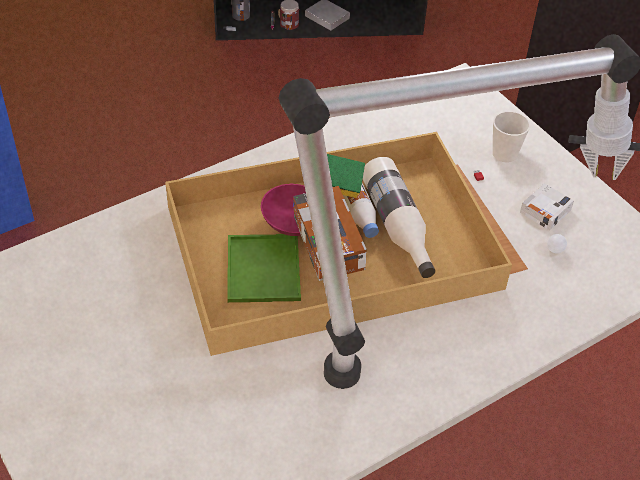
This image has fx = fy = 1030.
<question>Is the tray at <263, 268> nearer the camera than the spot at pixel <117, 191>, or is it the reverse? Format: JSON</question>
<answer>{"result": "tray at <263, 268>"}</answer>
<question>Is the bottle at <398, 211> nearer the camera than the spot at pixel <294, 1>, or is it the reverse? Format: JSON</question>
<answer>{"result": "bottle at <398, 211>"}</answer>
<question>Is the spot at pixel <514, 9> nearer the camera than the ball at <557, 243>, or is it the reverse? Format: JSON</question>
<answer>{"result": "ball at <557, 243>"}</answer>
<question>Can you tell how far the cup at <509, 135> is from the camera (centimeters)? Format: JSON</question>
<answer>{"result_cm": 223}</answer>
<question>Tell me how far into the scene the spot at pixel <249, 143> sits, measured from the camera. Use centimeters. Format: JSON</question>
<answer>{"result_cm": 358}</answer>
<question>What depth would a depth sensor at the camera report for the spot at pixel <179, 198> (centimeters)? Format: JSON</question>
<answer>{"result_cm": 216}</answer>
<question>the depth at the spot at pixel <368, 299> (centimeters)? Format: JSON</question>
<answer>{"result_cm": 194}</answer>
